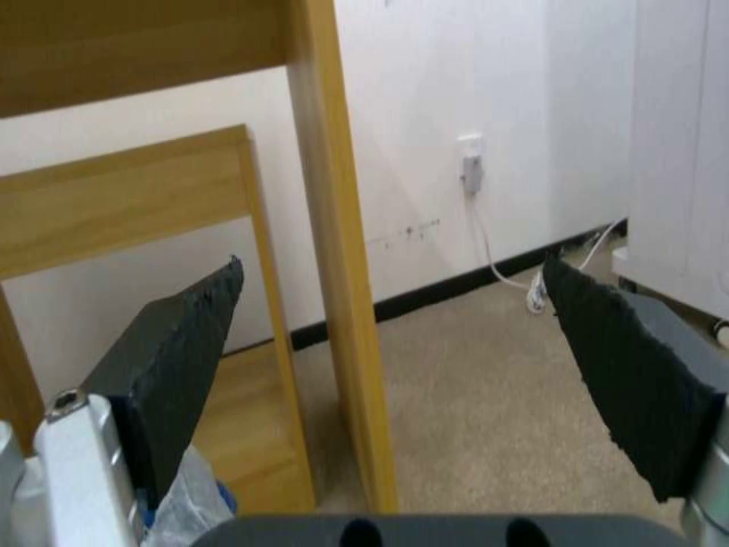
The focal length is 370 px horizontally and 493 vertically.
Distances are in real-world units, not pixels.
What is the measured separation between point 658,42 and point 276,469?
100.1 centimetres

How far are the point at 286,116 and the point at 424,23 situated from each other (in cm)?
44.7

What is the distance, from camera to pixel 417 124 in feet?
3.594

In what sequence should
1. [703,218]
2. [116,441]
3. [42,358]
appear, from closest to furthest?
[116,441], [703,218], [42,358]

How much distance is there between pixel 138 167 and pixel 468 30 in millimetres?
971

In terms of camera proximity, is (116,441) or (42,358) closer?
(116,441)

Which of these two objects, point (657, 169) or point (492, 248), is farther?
point (492, 248)

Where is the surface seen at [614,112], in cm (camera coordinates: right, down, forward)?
(88.9, -43.8, 131.5)

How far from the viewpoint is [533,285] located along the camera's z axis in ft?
3.747

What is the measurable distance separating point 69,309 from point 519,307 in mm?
1227

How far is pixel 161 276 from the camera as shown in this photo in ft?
3.157

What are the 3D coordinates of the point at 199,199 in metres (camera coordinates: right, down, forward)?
(-0.229, -0.077, 0.498)

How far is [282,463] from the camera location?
0.603 m

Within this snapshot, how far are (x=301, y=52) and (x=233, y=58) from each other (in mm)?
285

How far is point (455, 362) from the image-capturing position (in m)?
0.938

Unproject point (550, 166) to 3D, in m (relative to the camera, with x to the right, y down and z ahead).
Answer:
(0.631, -0.280, 1.268)

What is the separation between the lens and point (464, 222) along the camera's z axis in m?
1.199

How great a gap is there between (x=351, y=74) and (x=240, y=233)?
450 mm

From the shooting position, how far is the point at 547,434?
0.696m

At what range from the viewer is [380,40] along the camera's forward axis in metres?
1.025

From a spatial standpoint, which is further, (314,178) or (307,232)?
(307,232)

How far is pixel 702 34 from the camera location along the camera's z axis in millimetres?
705

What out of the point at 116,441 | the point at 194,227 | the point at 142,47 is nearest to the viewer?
the point at 116,441
